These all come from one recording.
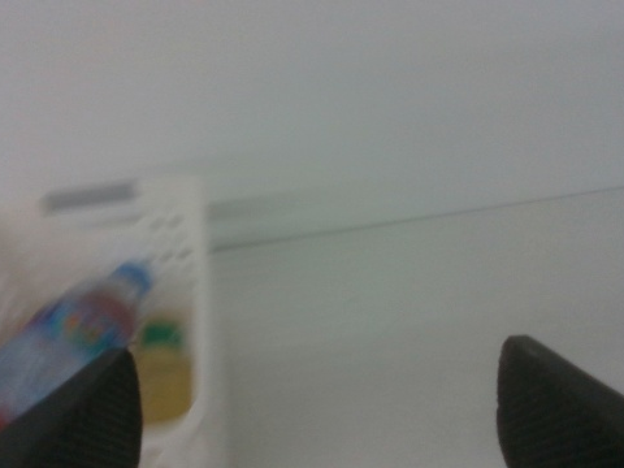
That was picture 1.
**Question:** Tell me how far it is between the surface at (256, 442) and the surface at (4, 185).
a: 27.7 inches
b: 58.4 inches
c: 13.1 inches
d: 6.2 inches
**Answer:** c

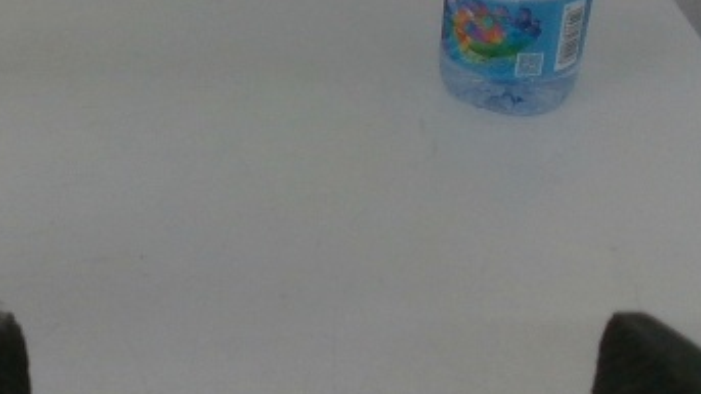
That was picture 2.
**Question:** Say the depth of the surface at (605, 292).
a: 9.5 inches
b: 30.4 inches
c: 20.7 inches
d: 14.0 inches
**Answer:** d

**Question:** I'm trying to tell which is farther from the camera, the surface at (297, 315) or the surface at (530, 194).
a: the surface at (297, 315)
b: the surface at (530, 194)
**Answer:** b

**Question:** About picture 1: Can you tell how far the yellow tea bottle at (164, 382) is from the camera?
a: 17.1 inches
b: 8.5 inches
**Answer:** a

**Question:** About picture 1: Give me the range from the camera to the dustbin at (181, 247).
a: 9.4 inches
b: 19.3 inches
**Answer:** b

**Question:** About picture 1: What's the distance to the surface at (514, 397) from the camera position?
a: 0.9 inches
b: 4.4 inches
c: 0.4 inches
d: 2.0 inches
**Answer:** b

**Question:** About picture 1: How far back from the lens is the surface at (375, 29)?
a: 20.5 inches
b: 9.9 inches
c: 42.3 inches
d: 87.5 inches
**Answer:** a

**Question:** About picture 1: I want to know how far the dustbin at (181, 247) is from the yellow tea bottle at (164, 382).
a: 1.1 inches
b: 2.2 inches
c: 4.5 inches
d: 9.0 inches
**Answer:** c

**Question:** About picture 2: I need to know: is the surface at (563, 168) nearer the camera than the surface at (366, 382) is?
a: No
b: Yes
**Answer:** a

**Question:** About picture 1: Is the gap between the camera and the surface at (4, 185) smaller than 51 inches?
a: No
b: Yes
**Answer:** b

